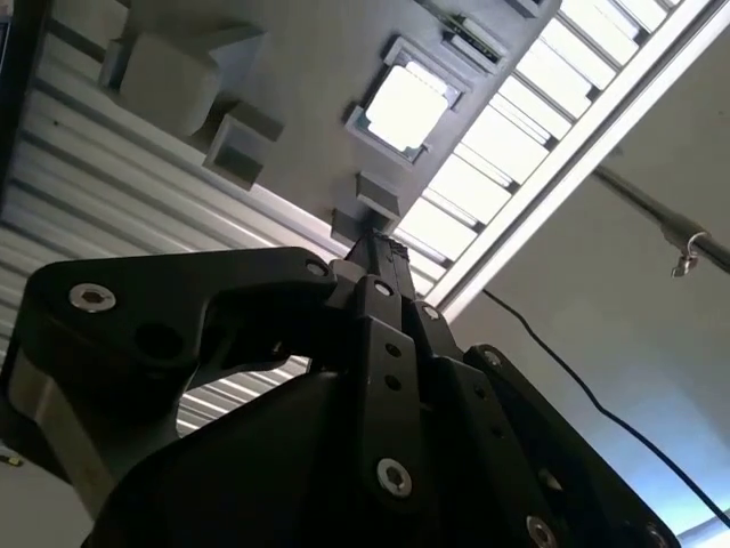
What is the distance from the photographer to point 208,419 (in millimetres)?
459

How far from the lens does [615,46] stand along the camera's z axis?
11.38 inches

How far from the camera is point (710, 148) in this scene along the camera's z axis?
116.6 cm

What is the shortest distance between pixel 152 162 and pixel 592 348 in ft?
5.086

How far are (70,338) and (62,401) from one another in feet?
0.036

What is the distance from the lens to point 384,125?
11.48 inches

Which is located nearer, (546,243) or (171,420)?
(171,420)

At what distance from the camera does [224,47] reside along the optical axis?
0.192 meters

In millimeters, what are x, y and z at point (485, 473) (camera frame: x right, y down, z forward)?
(19, 31, 70)

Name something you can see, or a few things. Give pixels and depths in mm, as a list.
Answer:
- cpu (405, 107): 286 mm

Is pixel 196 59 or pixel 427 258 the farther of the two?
pixel 427 258

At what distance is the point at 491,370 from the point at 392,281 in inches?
1.63

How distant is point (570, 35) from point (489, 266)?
0.172m

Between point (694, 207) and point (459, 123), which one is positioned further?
point (694, 207)

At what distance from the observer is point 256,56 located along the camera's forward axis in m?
0.283

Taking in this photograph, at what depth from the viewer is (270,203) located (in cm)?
34.1

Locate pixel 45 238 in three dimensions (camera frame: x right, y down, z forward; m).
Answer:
(-0.252, -0.028, 0.352)

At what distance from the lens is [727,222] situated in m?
1.279
